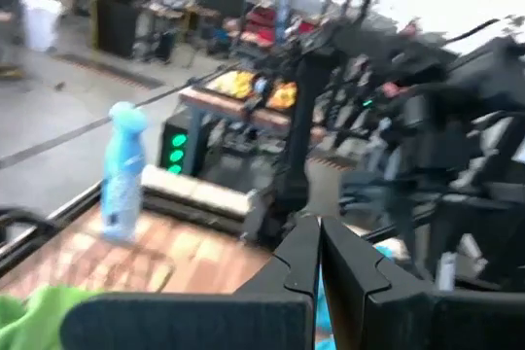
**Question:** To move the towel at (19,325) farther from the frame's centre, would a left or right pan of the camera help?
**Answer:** right

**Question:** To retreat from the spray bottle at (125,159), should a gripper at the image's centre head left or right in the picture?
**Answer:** right

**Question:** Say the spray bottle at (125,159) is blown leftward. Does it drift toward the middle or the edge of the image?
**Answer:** the edge

